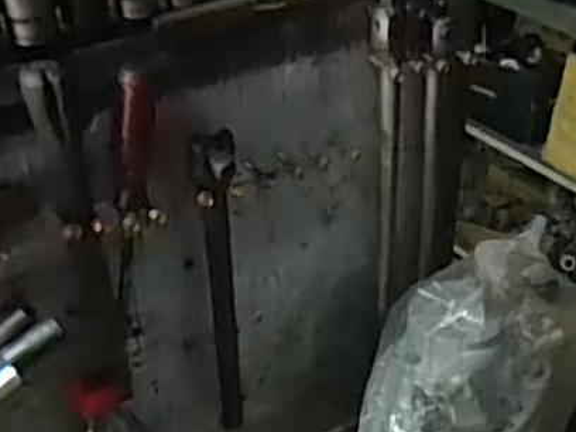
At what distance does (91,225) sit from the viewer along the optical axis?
1.888 ft

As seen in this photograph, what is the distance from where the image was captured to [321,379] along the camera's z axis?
819 millimetres

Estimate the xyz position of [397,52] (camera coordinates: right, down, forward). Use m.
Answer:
(0.077, -0.112, 0.639)

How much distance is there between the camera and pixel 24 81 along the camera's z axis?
51.9 centimetres

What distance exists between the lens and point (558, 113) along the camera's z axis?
152.1 cm

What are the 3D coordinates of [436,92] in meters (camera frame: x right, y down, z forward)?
(0.114, -0.093, 0.695)

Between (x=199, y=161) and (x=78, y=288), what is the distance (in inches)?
4.79

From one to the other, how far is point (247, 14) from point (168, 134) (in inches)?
3.55

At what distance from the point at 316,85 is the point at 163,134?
0.121 metres

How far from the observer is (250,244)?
0.689 meters

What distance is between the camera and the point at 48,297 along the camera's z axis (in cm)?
61.7

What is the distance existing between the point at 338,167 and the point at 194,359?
187 mm

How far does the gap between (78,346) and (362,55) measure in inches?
11.08

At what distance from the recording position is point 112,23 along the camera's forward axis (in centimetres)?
55.2

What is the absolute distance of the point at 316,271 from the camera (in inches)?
29.23

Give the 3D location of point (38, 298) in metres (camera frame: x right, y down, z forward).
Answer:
(-0.159, 0.055, 0.612)

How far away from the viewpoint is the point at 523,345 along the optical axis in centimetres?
62.9
